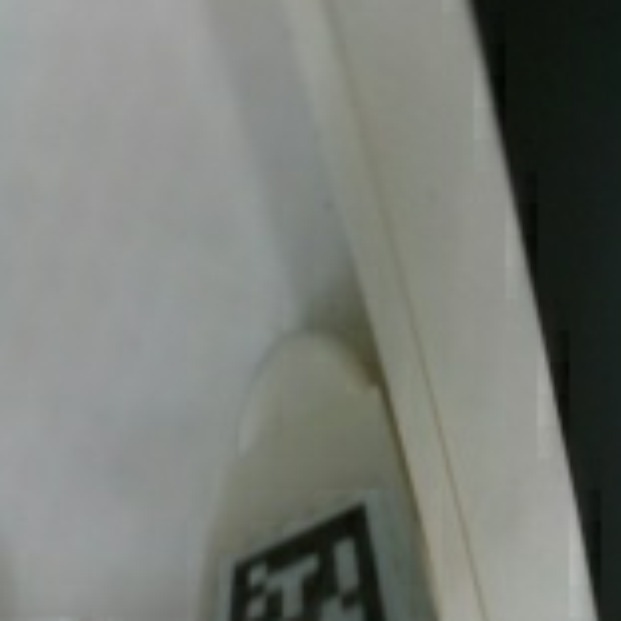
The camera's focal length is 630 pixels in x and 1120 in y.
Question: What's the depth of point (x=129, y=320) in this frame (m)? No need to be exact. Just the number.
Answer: 0.14

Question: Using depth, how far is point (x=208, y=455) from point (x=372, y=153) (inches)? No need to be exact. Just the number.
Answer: 2

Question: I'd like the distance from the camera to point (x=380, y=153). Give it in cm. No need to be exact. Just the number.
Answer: 11

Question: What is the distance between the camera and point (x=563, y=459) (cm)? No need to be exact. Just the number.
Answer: 12

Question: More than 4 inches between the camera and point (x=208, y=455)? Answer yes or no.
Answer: yes

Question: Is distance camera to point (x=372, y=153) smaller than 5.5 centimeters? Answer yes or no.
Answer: no

